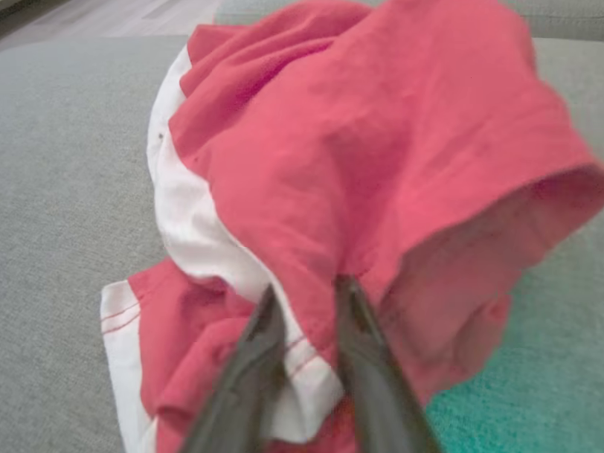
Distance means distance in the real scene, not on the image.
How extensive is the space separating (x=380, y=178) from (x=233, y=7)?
0.53 metres

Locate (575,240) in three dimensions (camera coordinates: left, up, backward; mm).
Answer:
(-99, -5, -130)

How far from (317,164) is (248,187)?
2.0 centimetres

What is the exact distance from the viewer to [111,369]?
4.86 inches

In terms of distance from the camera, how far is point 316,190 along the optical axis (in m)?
0.10

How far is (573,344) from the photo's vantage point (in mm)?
106

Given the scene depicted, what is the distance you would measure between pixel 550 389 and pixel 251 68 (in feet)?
0.51

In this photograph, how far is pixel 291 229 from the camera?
94 mm

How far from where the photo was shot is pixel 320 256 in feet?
0.30

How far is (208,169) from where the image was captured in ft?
0.44

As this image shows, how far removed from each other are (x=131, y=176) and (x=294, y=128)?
12.5 cm

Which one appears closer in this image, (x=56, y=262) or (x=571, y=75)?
(x=56, y=262)

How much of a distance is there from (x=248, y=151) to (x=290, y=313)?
2.09 inches

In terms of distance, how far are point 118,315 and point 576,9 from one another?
51.7cm

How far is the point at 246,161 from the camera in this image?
0.11 metres

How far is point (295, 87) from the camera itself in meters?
0.12

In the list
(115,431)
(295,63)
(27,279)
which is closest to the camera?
(115,431)

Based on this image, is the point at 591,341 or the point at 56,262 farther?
the point at 56,262

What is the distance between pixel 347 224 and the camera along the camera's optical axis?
10.3 centimetres

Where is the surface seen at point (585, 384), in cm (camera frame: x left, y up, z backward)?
(-8.2, -4.5, -9.9)

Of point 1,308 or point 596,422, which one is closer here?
point 596,422

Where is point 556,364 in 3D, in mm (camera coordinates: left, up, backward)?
(-76, -41, -103)

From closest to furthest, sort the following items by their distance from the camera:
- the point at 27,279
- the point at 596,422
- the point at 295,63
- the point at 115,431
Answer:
the point at 596,422, the point at 115,431, the point at 295,63, the point at 27,279
